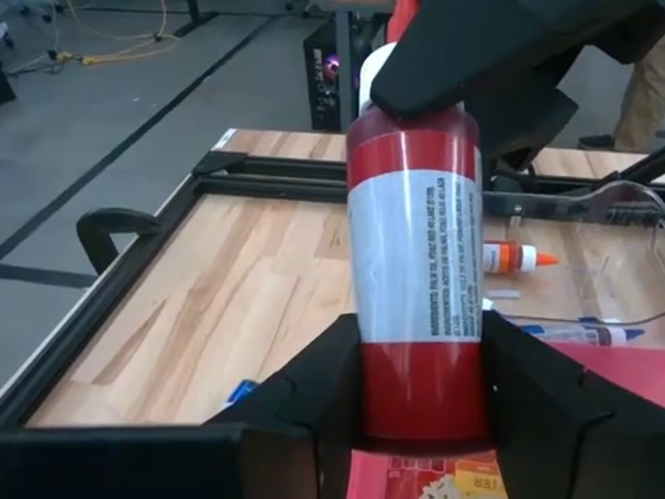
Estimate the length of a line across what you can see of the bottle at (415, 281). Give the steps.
True span ≈ 7.0 cm
Opposite edges: (412, 120), (420, 449)
Span in the image = √((420 − 412)² + (449 − 120)²) = 329 px
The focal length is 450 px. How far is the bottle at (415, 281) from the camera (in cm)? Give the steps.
Depth = focal length × true span / span in the image = 450 × 7.0 / 329 = 9.6 cm
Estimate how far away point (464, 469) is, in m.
0.321
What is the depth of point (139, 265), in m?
0.498
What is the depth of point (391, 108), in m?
0.101
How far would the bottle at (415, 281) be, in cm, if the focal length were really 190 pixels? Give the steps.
Depth = focal length × true span / span in the image = 190 × 7.0 / 329 = 4.0 cm
